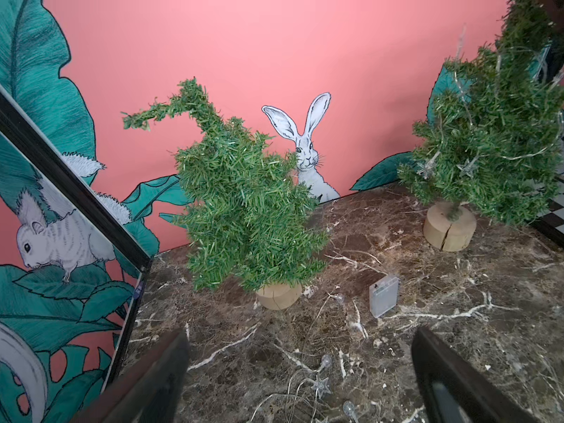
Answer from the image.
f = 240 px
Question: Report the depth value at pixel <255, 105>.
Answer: roughly 21 in

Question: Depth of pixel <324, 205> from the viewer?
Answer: roughly 27 in

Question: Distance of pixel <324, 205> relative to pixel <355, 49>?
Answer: roughly 15 in

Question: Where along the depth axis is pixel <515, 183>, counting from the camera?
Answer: roughly 13 in

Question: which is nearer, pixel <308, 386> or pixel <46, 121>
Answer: pixel <308, 386>

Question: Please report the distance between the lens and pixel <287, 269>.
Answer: roughly 15 in

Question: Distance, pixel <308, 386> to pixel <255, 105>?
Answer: roughly 21 in

